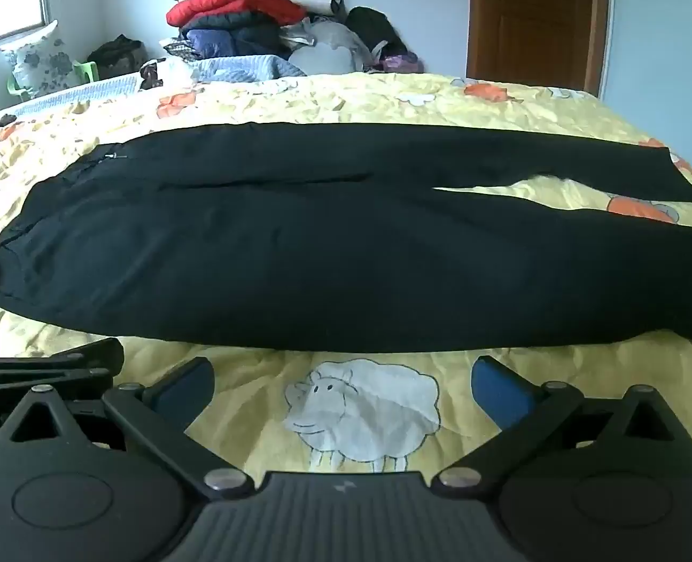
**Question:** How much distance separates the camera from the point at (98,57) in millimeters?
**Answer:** 2118

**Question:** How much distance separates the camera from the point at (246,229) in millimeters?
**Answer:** 309

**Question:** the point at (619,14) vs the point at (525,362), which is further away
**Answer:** point at (619,14)

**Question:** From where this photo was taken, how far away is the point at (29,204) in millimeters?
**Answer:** 372

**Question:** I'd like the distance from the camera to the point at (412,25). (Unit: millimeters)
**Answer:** 2148

